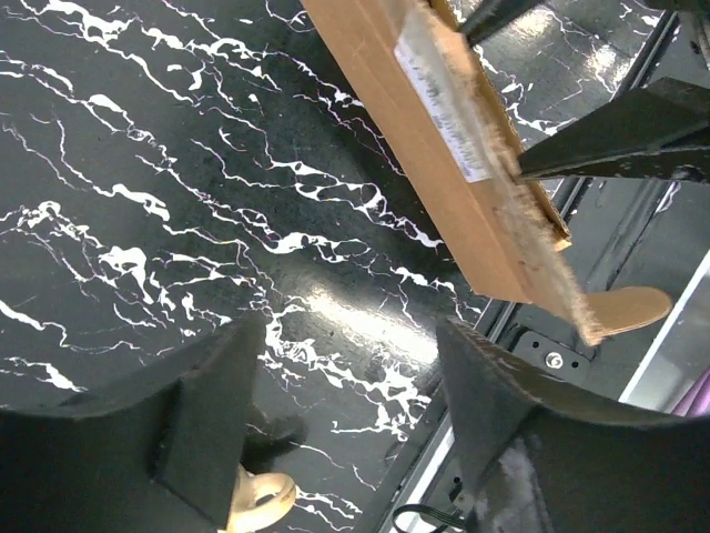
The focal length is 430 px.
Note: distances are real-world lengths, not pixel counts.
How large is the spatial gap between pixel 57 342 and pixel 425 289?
0.327 m

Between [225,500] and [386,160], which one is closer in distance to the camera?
[225,500]

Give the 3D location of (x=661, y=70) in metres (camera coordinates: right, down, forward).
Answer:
(0.250, -0.164, 0.351)

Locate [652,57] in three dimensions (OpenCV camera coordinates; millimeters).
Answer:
(242, -175, 350)

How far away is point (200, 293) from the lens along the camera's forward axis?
372mm

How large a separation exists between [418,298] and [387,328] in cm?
3.8

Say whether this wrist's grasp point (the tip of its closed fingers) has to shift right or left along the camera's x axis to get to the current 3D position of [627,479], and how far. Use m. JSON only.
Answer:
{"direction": "right", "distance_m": 0.036}

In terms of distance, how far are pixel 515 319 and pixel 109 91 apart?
39.1 centimetres

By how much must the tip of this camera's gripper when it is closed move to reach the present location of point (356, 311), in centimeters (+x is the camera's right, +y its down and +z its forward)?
(0.2, 1.6, 22.6)

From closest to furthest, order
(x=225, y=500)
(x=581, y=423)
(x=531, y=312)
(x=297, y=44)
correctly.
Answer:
(x=581, y=423), (x=225, y=500), (x=297, y=44), (x=531, y=312)

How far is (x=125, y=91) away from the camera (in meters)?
0.351

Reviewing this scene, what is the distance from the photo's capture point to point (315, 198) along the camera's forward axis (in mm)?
363

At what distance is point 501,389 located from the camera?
88 mm

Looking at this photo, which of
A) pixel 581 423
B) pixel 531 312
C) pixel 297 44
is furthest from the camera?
pixel 531 312

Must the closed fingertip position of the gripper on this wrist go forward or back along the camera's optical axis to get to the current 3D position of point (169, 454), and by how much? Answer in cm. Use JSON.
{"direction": "back", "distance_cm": 7.3}

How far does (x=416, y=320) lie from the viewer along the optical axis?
0.377 meters

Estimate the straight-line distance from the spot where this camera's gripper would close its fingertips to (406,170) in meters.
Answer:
0.203

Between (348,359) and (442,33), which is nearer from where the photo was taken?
(442,33)

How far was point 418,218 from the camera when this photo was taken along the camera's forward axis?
1.201 feet

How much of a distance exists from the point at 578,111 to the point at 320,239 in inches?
9.43

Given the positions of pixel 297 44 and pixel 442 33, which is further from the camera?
pixel 297 44

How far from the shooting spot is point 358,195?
363 millimetres

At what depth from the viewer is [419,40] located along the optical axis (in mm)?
184

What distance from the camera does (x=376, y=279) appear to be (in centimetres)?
37.2

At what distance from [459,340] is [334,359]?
269 mm

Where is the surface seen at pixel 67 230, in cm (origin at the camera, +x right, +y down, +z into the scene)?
(-24.7, -3.4, 36.5)

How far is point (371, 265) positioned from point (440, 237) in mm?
64
